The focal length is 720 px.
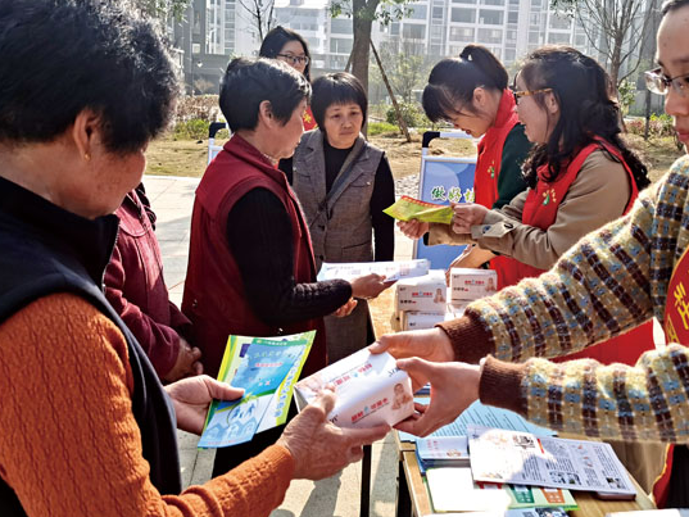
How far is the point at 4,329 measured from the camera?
2.89ft

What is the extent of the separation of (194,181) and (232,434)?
33.2 feet

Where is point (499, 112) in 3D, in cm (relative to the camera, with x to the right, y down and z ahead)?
(72, -68, 324)

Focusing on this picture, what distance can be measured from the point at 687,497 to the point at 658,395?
0.37 metres

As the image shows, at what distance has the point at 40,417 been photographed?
0.88m

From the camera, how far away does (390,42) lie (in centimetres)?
4840

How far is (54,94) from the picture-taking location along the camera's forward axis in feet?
3.09

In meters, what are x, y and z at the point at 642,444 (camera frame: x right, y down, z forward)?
(0.92, 0.57, 2.18)

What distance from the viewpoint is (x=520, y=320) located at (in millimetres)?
1592

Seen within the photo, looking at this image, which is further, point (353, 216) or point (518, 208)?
point (353, 216)

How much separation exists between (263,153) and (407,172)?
10.4 meters

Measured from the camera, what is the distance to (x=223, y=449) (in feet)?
6.99

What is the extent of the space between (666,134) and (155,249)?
1891 centimetres

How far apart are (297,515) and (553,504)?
1.75 meters

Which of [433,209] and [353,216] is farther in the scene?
[353,216]

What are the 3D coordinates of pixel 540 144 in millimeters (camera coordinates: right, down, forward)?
(724, -421, 2584)

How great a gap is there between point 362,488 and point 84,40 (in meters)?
2.33

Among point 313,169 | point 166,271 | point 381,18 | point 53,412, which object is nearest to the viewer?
point 53,412

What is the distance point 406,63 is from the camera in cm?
3316

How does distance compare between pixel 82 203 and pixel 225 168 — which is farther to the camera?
pixel 225 168

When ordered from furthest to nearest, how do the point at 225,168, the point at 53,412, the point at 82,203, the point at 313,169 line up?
1. the point at 313,169
2. the point at 225,168
3. the point at 82,203
4. the point at 53,412

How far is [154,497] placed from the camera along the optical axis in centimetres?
96

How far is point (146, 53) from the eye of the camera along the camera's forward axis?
3.40ft
